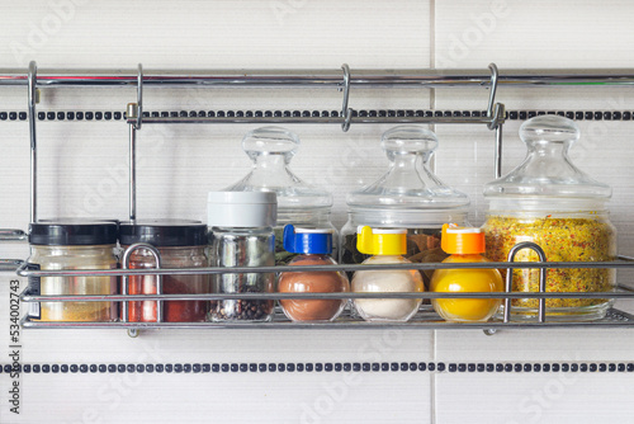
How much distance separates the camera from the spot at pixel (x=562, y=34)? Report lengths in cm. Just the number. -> 100.6
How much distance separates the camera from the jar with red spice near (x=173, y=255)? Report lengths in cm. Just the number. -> 88.3
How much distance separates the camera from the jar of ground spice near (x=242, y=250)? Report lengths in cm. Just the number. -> 87.6
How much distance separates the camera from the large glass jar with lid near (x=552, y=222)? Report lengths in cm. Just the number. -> 87.3
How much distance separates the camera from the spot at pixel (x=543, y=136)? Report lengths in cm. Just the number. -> 91.5
